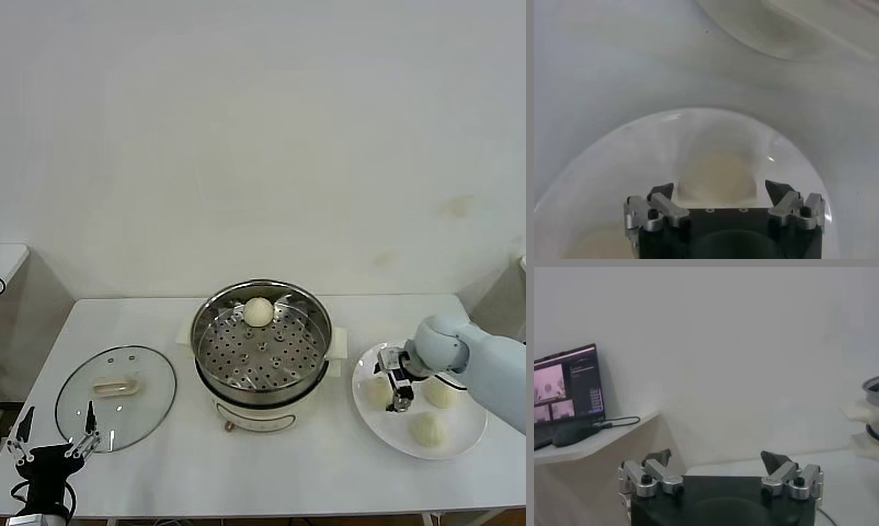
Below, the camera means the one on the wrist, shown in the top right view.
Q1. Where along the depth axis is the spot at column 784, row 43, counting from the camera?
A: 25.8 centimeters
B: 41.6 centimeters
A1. A

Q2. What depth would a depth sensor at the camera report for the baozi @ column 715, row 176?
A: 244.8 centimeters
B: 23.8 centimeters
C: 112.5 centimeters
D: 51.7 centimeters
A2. B

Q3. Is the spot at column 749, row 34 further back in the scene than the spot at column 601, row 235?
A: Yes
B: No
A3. A

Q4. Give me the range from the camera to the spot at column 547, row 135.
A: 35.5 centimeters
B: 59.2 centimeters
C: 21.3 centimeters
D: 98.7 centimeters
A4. C

